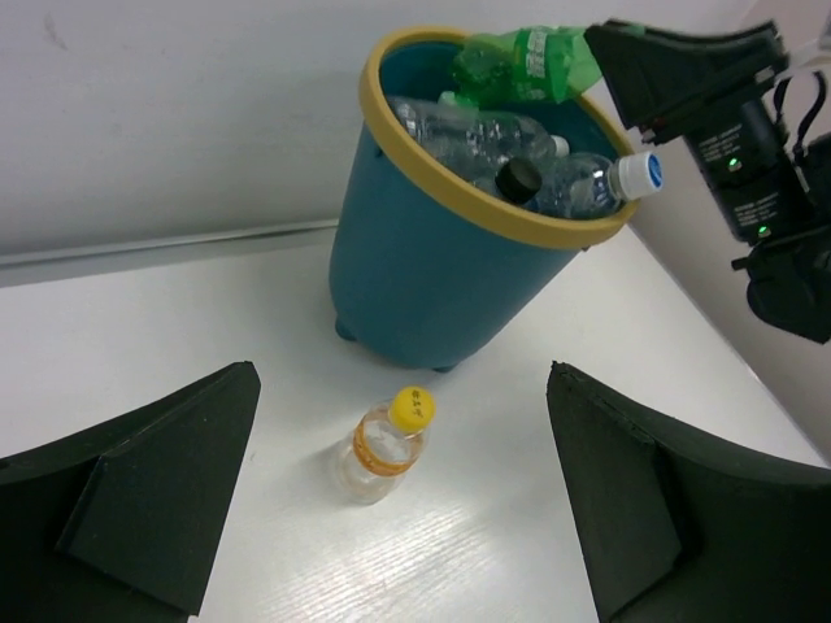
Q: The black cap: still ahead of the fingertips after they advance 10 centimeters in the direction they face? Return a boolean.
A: true
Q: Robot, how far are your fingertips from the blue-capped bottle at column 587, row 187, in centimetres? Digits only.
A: 28.2
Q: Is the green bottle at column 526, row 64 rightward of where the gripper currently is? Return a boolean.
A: true
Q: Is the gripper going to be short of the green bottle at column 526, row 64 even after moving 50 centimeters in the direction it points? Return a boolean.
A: false
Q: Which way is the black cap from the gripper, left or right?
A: right
